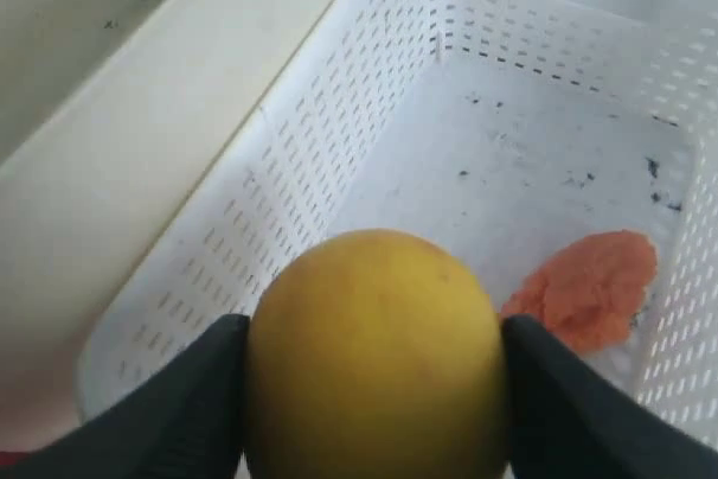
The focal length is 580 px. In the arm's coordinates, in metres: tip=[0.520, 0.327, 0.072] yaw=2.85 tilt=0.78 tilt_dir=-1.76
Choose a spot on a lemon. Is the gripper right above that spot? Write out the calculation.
Lemon: at (376, 326)
Spot straight below the gripper: (370, 350)
Offset right in the picture ≈ 0.004 m
Offset up in the picture ≈ -0.002 m
Picture right, in the arm's axes = (cos(yaw), sin(yaw)) = (cos(2.85), sin(2.85)) = (-0.958, 0.287)
Picture up, in the arm's axes = (-sin(yaw), cos(yaw)) = (-0.287, -0.958)
Move = offset right * picture right + offset up * picture up = 0.004 * (-0.958, 0.287) + (-0.002) * (-0.287, -0.958) = (-0.003, 0.003) m
New position = tip + move = (0.520, 0.327) + (-0.003, 0.003) = (0.517, 0.330) m
Length of the move = sqrt((-0.003)^2 + 0.003^2) = 0.004 m
Lined up (within 0.02 m)? 0.004 < 0.02, so yes
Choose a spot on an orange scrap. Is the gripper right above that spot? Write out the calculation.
Orange scrap: at (583, 291)
Spot straight below the gripper: (370, 350)
Offset right in the picture ≈ 0.064 m
Offset up in the picture ≈ 0.030 m
Picture right, in the arm's axes = (cos(yaw), sin(yaw)) = (cos(2.85), sin(2.85)) = (-0.958, 0.287)
Picture up, in the arm's axes = (-sin(yaw), cos(yaw)) = (-0.287, -0.958)
Move = offset right * picture right + offset up * picture up = 0.064 * (-0.958, 0.287) + 0.030 * (-0.287, -0.958) = (-0.070, -0.010) m
New position = tip + move = (0.520, 0.327) + (-0.070, -0.010) = (0.450, 0.317) m
Length of the move = sqrt((-0.070)^2 + (-0.010)^2) = 0.071 m
Lined up (within 0.02 m)? 0.071 >= 0.02, so no
